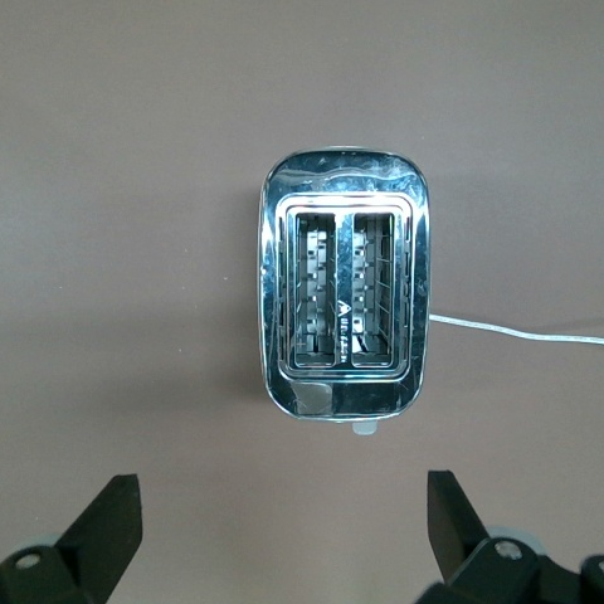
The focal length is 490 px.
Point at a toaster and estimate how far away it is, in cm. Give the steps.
Pixel: (341, 296)
Edges: (344, 149), (344, 419)
Apparent span = 419 − 149 = 270 px
Physical span ≈ 24.4 cm
Depth = focal length × physical span ÷ apparent span = 490 × 24.4 ÷ 270 = 44.3 cm
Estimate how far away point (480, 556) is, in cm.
10.6
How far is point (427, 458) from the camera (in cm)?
64.6
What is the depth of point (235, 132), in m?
0.593
